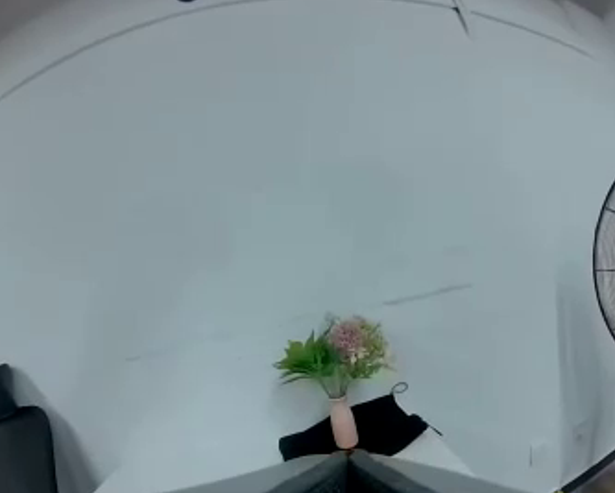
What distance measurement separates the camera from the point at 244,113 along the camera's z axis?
78.9 centimetres

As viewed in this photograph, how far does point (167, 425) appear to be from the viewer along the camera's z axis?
0.64 meters

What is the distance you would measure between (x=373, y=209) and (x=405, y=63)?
0.53 meters

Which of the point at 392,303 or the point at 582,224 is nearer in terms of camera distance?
the point at 392,303

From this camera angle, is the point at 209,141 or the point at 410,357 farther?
the point at 209,141

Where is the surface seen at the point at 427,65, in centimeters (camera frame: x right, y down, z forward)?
(37.1, -62.6, 84.6)

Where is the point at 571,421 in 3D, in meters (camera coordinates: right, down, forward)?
(1.014, 0.627, 0.640)

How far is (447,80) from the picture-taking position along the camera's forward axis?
0.84 m

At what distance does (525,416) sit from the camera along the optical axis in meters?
0.65

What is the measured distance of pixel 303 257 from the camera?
722 millimetres

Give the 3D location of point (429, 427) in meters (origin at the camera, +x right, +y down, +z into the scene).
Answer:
(0.267, 0.396, 0.494)

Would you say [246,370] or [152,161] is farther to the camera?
[152,161]

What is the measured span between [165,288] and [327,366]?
1.517ft

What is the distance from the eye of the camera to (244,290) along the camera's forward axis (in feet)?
2.31

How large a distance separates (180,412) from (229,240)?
0.48 metres

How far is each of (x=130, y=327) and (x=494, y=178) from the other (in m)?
1.15

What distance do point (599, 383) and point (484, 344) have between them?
2.250 feet

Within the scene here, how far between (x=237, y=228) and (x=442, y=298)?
0.58m

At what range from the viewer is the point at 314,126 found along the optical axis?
2.581 feet

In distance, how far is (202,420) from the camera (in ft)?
2.10

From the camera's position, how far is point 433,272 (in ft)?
2.38
